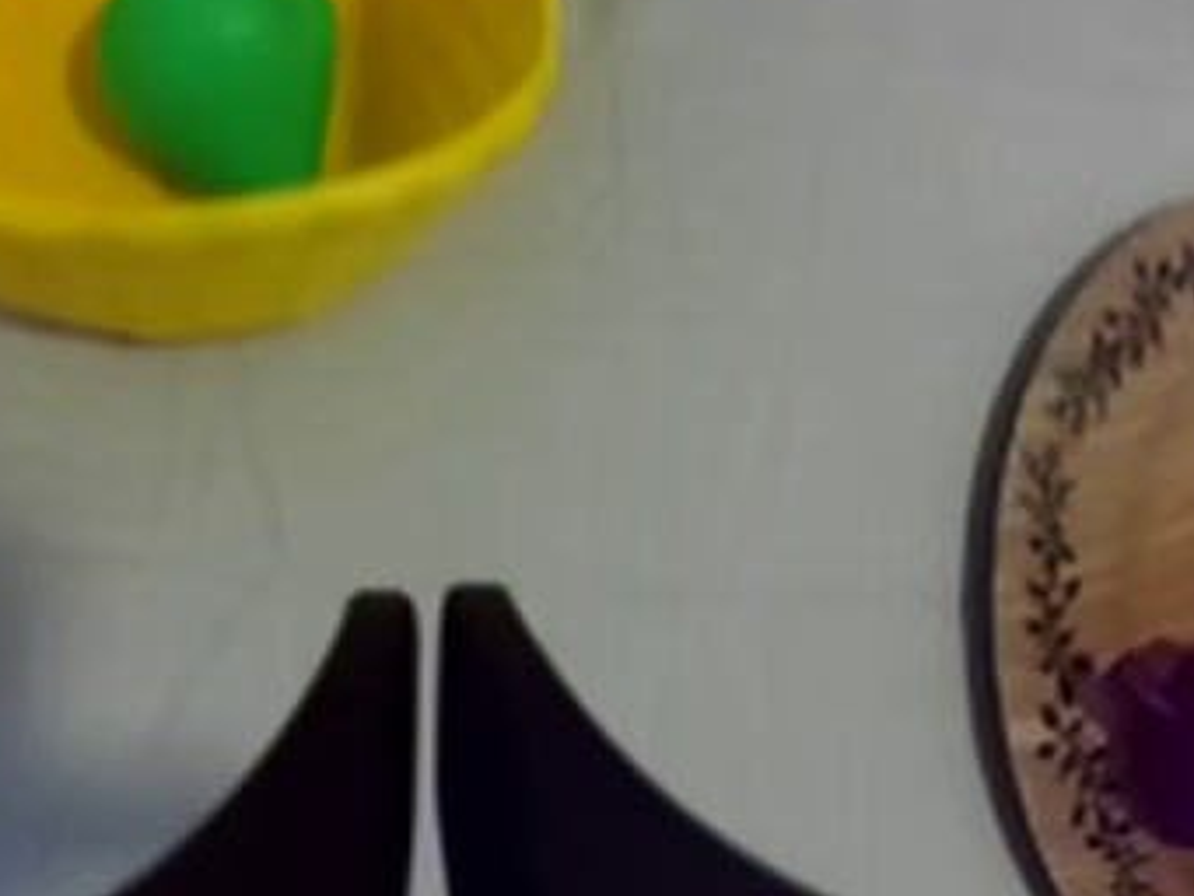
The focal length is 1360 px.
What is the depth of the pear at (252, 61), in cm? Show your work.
True span ≈ 6.8 cm
Edge pixels: (99, 61), (337, 61)
Span in the image = 337 - 99 = 238 px
Depth = focal length × true span / span in the image = 1360 × 6.8 / 238 = 38.9 cm
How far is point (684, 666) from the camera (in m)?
0.383
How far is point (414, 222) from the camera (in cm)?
32.1
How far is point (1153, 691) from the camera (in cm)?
36.1
